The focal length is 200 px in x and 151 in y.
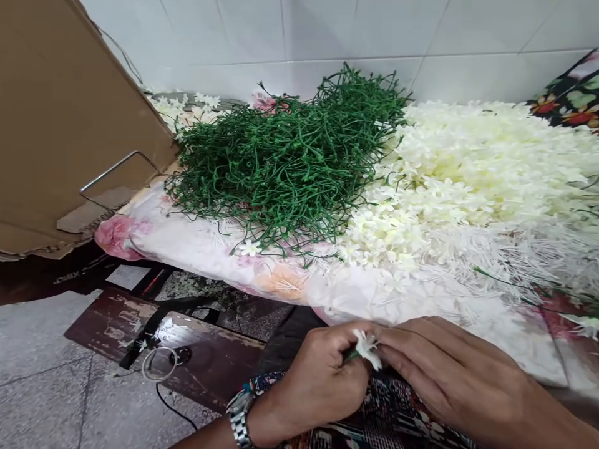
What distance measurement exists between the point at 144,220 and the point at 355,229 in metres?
0.339

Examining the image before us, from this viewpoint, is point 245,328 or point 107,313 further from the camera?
point 245,328

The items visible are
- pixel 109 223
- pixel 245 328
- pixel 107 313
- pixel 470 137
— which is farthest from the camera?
pixel 245 328

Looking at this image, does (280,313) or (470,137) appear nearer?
(470,137)

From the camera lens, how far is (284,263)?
0.266m

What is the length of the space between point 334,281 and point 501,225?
20.7 centimetres

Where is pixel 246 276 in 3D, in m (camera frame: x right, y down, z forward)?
(-0.071, 0.092, 0.258)

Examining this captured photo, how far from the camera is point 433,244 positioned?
26.0 centimetres

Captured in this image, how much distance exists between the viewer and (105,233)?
0.303 metres

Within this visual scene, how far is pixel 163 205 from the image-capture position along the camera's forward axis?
1.100 ft

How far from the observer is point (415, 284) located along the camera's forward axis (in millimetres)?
243

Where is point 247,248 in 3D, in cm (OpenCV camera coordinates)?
(-7.4, 4.6, 27.4)

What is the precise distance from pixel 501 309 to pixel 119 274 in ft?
5.413

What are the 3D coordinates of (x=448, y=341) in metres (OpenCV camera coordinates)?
(0.098, 0.104, 0.141)

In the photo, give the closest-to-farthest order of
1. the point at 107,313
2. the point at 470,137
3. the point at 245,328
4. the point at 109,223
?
the point at 470,137 < the point at 109,223 < the point at 107,313 < the point at 245,328

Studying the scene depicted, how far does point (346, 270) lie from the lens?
0.837ft

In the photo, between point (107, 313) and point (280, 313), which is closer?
point (107, 313)

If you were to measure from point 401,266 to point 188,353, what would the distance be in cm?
53.5

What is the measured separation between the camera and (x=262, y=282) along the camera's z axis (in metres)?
0.251

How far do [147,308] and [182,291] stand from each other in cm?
43.5

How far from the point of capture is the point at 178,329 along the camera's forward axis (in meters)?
0.461

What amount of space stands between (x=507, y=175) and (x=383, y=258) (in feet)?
0.624

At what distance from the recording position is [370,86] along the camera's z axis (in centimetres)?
32.9
